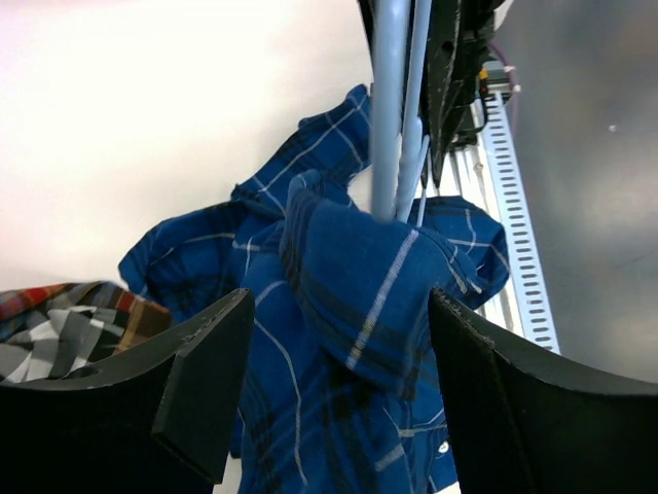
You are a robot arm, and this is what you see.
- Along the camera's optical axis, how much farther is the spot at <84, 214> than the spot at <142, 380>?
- 45.1 centimetres
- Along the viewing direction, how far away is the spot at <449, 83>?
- 25.9 centimetres
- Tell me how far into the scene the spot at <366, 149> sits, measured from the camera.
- 51.1 centimetres
